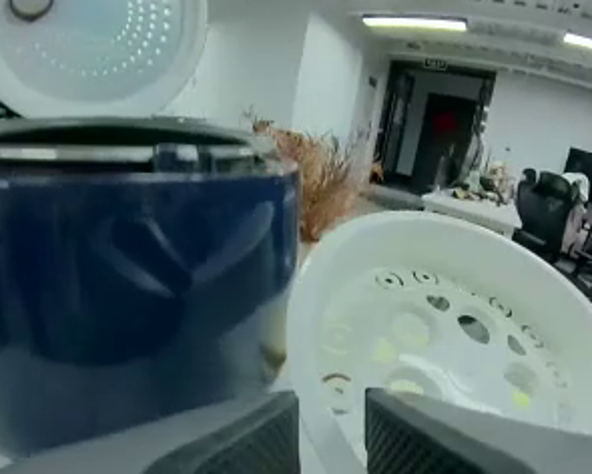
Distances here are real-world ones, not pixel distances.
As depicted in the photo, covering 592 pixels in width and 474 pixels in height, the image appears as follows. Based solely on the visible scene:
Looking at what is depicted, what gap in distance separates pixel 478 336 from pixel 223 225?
5.92 inches

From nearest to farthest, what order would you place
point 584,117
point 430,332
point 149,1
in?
point 430,332
point 149,1
point 584,117

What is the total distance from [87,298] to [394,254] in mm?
148

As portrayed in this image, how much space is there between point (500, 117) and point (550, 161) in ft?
3.366

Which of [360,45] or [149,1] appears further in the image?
[360,45]

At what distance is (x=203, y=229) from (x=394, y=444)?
0.356 feet

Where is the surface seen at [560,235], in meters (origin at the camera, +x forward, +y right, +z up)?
(1.777, 1.964, 0.021)

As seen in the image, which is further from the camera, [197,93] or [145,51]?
[197,93]

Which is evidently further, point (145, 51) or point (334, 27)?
point (334, 27)

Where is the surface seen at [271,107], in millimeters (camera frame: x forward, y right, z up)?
(3434, -299, 1525)

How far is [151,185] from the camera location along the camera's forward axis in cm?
11.0

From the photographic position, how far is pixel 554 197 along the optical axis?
1.745 meters

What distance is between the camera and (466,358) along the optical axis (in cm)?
14.3

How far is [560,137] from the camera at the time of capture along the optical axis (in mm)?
3402

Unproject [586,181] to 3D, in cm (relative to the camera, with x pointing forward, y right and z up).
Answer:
(211.0, 273.0, 55.4)

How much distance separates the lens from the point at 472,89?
4219mm

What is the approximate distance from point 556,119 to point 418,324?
5270mm

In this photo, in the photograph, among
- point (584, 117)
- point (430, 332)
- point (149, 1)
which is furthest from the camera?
point (584, 117)

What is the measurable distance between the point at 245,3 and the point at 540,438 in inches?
177.96

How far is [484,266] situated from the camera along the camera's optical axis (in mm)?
168

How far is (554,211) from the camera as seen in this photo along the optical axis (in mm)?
1758

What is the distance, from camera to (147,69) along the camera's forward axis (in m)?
0.319

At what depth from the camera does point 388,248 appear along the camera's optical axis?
0.524 feet
